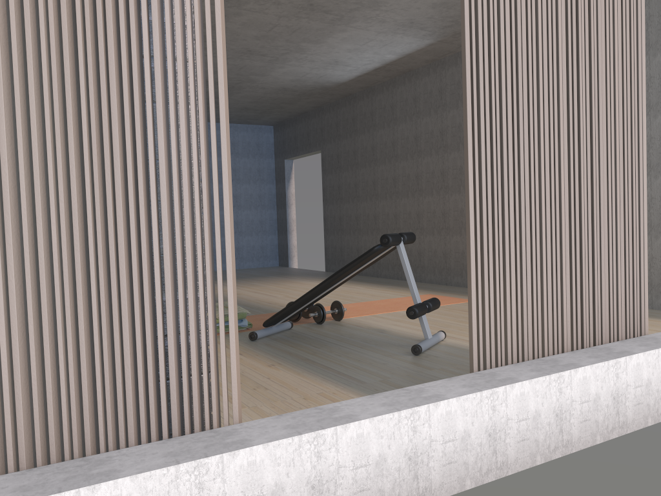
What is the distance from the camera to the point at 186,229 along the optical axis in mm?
1596

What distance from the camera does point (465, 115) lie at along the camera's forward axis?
2.14 meters

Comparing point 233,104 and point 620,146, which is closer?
point 620,146

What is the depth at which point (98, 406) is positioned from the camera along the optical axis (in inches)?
58.7

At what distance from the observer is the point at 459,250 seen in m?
6.86

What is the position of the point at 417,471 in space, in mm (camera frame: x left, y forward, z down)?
(-268, 1756, 686)

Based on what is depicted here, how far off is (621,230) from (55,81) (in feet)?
7.64

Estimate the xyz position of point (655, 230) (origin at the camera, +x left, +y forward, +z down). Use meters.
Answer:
(-2.72, 4.78, -0.15)

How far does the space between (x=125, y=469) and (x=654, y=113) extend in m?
4.91

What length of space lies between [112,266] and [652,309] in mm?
4707

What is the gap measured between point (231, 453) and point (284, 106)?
27.8ft

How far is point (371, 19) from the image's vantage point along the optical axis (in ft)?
18.1

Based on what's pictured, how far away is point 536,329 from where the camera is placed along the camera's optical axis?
90.9 inches

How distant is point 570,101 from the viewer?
2.38 metres

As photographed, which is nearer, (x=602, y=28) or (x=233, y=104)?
(x=602, y=28)

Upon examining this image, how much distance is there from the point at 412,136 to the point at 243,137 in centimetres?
445

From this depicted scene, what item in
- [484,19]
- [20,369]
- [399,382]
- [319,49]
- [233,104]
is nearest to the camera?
[20,369]

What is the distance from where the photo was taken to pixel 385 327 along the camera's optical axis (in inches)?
176

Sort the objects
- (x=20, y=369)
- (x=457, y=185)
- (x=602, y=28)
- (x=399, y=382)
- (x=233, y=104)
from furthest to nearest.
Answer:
1. (x=233, y=104)
2. (x=457, y=185)
3. (x=399, y=382)
4. (x=602, y=28)
5. (x=20, y=369)

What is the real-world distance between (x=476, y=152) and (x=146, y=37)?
121 cm

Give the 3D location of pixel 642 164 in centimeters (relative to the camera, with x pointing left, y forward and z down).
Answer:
(-144, 264, -38)

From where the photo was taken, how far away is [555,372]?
208cm

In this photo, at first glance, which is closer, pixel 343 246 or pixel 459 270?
pixel 459 270
